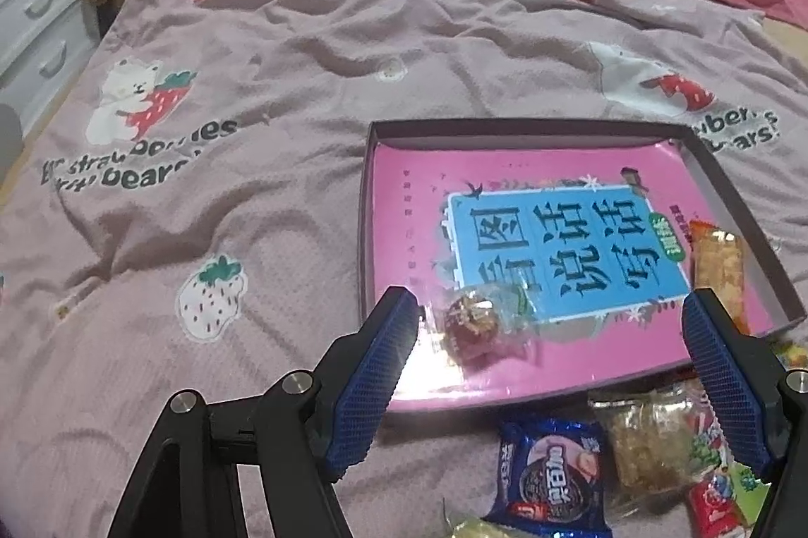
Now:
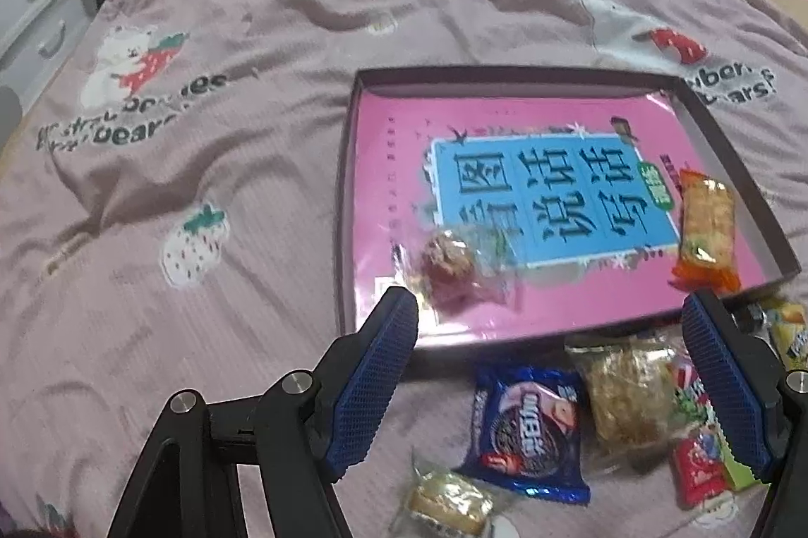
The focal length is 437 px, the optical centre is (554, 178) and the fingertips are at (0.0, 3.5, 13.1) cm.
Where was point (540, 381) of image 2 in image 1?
[564, 434]
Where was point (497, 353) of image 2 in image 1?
[522, 407]
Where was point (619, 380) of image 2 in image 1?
[641, 433]
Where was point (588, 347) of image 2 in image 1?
[610, 401]
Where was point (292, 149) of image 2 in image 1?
[309, 202]
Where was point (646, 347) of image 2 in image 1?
[665, 401]
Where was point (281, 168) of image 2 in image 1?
[298, 223]
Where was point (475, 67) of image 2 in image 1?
[488, 119]
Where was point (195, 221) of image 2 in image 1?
[210, 271]
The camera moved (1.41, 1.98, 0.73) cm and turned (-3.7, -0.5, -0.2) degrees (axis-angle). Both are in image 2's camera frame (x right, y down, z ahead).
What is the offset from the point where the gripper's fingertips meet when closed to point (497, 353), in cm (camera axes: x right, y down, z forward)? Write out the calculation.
In image 1: (522, 407)
Lens distortion: large, but it has little effect on this depth
With the camera's turn undone = (522, 407) rotated by (3.7, 0.5, 0.2) degrees = (526, 372)
Parallax in x = 526 - 497 = 29 px
Pixels from centre = 526 - 554 = -28 px
Depth = (focal length * move right - pixels from centre * move ahead) / parallax = (437 * 1.41 - (-28) * 0.73) / 29 = (616.17 - (-20.44)) / 29 = 636.61 / 29 = 22.0 cm
Right of the camera ~ -3.0 cm
Down from the camera ~ 9.3 cm
From the fingertips = (right, down, depth) - fingertips = (-3.0, 9.3, 22.0) - (0.0, 3.5, 13.1) = (-3.0, 5.8, 8.9) cm
Would the fingertips close on that exact spot? no
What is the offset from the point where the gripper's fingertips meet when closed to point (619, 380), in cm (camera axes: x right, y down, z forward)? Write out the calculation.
In image 1: (641, 433)
Lens distortion: too large to triangulate
Estimated depth ~ 19.1 cm
Right of the camera ~ 3.1 cm
Down from the camera ~ 9.6 cm
From the fingertips = (right, down, depth) - fingertips = (3.1, 9.6, 19.1) - (0.0, 3.5, 13.1) = (3.1, 6.1, 6.0) cm
Would the fingertips close on that exact spot? no
